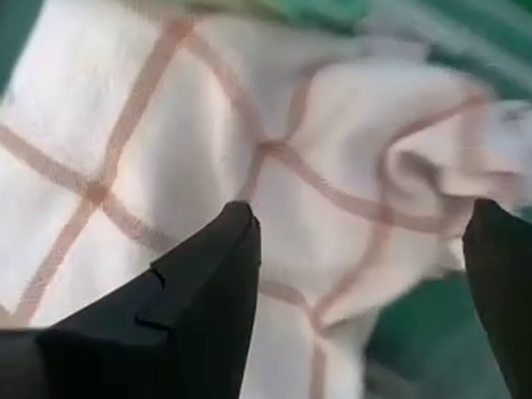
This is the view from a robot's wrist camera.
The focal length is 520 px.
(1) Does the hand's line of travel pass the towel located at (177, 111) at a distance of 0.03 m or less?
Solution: No.
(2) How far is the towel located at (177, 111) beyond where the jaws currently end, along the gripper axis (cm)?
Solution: Approx. 6.9 cm.
